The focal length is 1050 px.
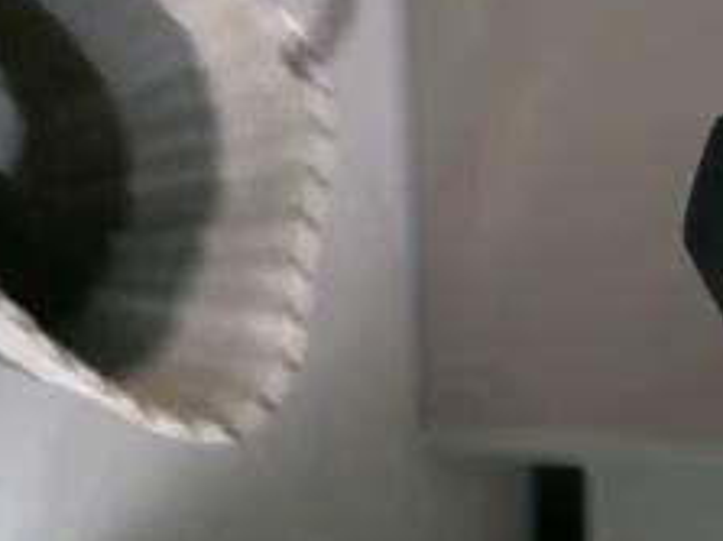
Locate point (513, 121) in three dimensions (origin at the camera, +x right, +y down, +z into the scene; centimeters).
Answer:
(18.5, -18.6, 131.9)

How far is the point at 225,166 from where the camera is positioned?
86.3 centimetres

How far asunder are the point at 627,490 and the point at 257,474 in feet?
1.57

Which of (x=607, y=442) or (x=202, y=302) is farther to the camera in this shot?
(x=607, y=442)

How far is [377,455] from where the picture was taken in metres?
1.36

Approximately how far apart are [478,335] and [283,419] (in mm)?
266

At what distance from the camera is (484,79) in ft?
4.44

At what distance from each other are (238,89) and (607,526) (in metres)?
0.85

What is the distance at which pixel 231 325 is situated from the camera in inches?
31.41

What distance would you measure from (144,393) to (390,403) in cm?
62.5

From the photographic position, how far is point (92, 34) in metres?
0.91

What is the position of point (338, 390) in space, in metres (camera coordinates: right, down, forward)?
(-0.032, 0.146, 1.328)

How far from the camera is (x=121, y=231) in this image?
0.97m

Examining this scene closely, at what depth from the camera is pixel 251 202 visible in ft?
2.70

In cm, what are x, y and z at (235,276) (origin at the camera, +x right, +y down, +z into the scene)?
(-9.9, 0.4, 81.3)

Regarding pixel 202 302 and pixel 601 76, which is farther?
pixel 601 76

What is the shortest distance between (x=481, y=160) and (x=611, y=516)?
1.593 feet

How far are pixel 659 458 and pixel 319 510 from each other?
393 millimetres

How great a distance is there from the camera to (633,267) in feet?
3.96

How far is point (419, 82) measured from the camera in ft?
4.67
